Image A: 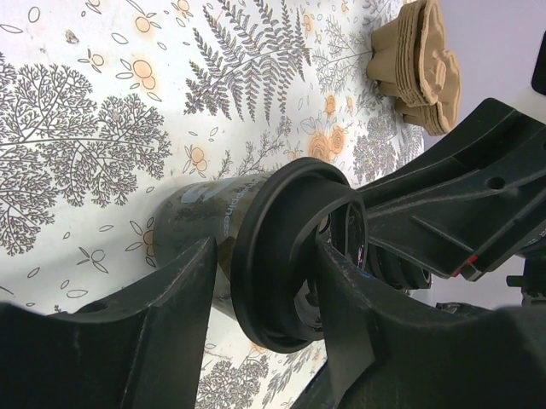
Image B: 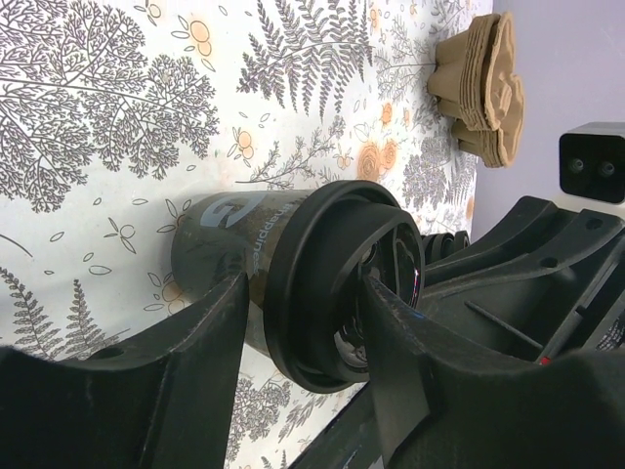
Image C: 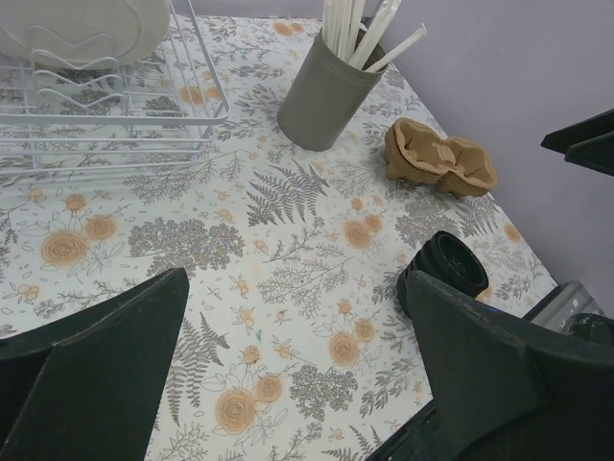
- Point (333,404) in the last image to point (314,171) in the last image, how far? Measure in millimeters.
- 327 mm
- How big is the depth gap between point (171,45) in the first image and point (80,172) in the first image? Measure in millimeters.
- 33 mm
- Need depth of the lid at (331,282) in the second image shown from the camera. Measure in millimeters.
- 126 mm
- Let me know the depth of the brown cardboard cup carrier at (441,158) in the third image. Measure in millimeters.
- 622 mm
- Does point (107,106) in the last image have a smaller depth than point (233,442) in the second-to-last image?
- no
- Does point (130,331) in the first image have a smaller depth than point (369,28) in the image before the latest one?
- yes
